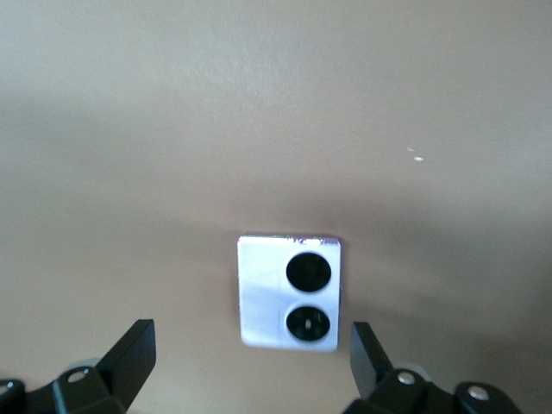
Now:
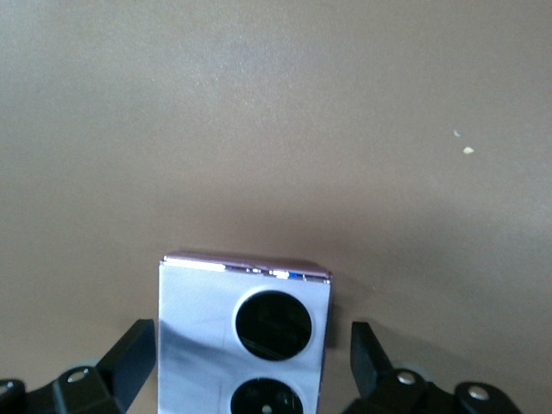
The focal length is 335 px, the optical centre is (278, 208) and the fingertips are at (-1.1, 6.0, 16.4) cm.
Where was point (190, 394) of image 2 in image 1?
[260, 319]
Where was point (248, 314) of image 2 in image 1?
[293, 266]
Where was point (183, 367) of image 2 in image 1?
[255, 303]
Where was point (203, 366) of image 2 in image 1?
[268, 301]
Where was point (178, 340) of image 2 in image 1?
[252, 286]
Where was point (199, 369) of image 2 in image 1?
[265, 303]
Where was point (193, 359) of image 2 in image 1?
[261, 297]
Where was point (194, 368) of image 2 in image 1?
[262, 303]
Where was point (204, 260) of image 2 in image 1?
[265, 236]
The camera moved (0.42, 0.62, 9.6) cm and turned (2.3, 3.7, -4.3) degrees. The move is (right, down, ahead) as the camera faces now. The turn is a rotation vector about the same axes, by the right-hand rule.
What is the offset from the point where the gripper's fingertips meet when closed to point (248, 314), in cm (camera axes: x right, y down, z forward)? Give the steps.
Match in image 1: (293, 266)
Lens distortion: small
Corrected for the turn = (293, 266) rotated by (-2.3, -3.7, 4.3) degrees = (266, 280)
Shift in y = 280 - 314 = -34 px
Pixels from centre = 280 - 208 = 72 px
Depth = (focal length × move down - pixels from centre × move ahead) / shift = (335 × 0.62 - 72 × 9.6) / (-34) = (207.7 - 691.2) / (-34) = -483.5 / (-34) = 14.2 cm
Right of the camera = (x - centre x) × depth / focal length = (248 - 278) × 14.2 / 335 = -1.3 cm
Down from the camera = (y - centre y) × depth / focal length = (314 - 208) × 14.2 / 335 = 4.5 cm
Offset = (right, down, depth) - fingertips = (-1.3, 4.5, 14.2) - (-1.1, 6.0, 16.4) = (-0.2, -1.5, -2.2) cm
Is that point where the fingertips would close? maybe
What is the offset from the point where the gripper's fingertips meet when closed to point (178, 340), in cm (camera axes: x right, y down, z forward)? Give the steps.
Match in image 1: (252, 286)
Lens distortion: small
Corrected for the turn = (252, 286) rotated by (-2.3, -3.7, 4.3) degrees = (223, 298)
Shift in x = 223 - 178 = 45 px
Pixels from centre = 223 - 278 = -55 px
Depth = (focal length × move right - pixels from centre × move ahead) / shift = (335 × 0.42 - (-55) × 9.6) / 45 = (140.7 - (-528)) / 45 = 668.7 / 45 = 14.9 cm
Right of the camera = (x - centre x) × depth / focal length = (178 - 278) × 14.9 / 335 = -4.4 cm
Down from the camera = (y - centre y) × depth / focal length = (340 - 208) × 14.9 / 335 = 5.9 cm
Offset = (right, down, depth) - fingertips = (-4.4, 5.9, 14.9) - (-1.1, 6.0, 16.4) = (-3.3, -0.1, -1.5) cm
Is that point where the fingertips would close? maybe
